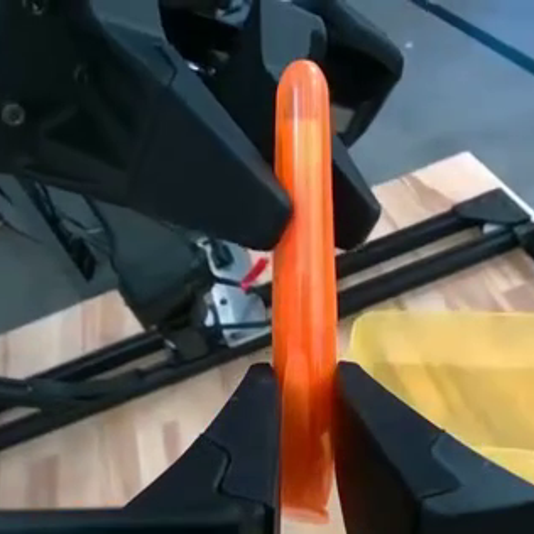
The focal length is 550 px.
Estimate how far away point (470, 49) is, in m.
2.611
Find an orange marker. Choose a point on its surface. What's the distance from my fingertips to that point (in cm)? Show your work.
Where the fingertips would meet: at (314, 393), depth ≈ 10.9 cm
Orange marker: at (305, 271), depth ≈ 10.4 cm
Forward = object depth - fingertip depth = 10.4 - 10.9 = -0.5 cm
Right of the fingertips ≈ -0.2 cm
Down from the fingertips ≈ -2.4 cm
Straight-line distance = sqrt(forward^2 + right^2 + down^2) = sqrt((-0.5)^2 + (-0.2)^2 + (-2.4)^2) = 2.5 cm
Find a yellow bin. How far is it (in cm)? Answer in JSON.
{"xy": [489, 370], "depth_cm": 49.9}
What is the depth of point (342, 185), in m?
0.122
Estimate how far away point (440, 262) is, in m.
0.581
